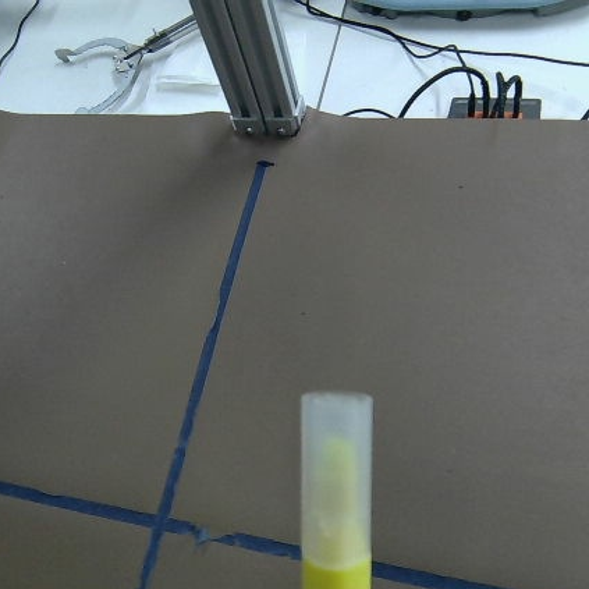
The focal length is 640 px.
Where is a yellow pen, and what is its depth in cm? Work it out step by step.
Pixel: (337, 418)
Opposite edges: (303, 530), (370, 530)
Size in pixels = 370 - 303 = 67 px
True size ~ 1.4 cm
Distance from the camera = focal length * true size / size in pixels = 640 * 1.4 / 67 = 13.4 cm
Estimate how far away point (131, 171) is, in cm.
64.9
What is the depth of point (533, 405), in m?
0.459
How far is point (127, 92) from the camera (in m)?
0.852
